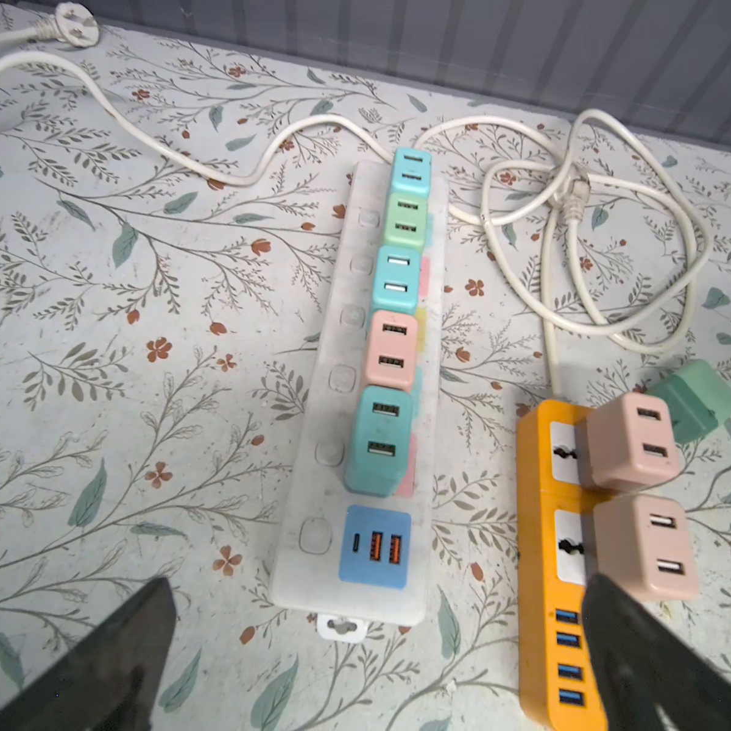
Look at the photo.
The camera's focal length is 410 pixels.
Gripper needs to go left or right to reach the white power strip at 317,494? -> left
Up or down in my own frame, to aim at the orange power strip at 536,658? -> down
how far is the plugs at 390,351 off the gripper centerline, left or right in centimetres? -> 0.8 centimeters right
Advance the TCP 8 centimeters along its approach direction: would it remain short of the orange power strip at 536,658? Write 1 for yes and 0 for no. -> 0
Robot, is the table cover at 45,354 under 20 centimeters from your finger tips? Write 1 for yes and 0 for no. -> 0
The orange power strip at 536,658: left or right of the hand? -> right
